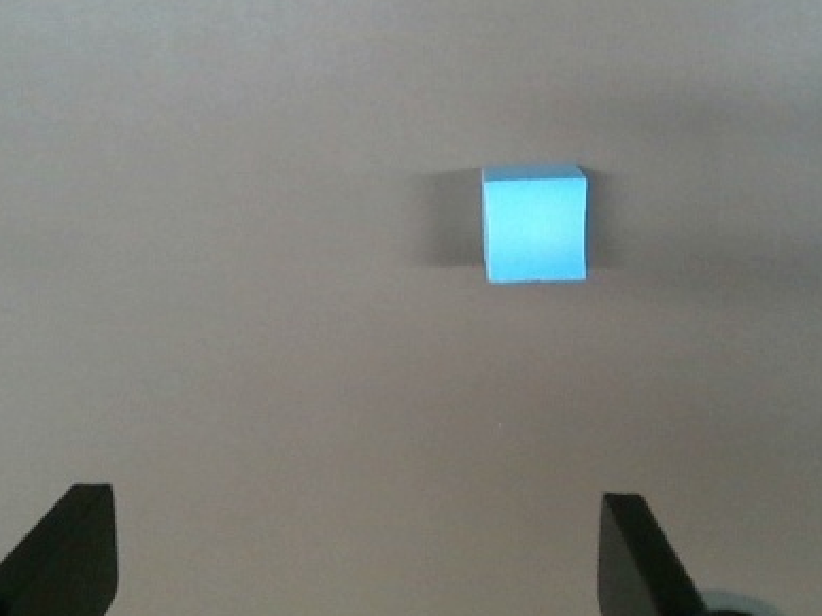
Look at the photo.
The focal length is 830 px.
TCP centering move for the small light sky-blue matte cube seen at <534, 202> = right: 82 mm; up: 49 mm
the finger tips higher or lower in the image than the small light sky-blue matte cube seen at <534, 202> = lower
